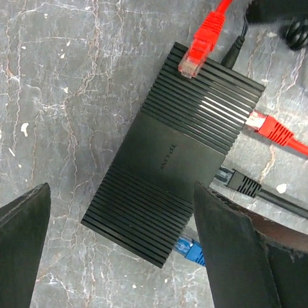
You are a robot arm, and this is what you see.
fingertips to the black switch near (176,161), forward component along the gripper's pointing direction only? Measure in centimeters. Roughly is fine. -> 3
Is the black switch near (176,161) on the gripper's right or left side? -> right
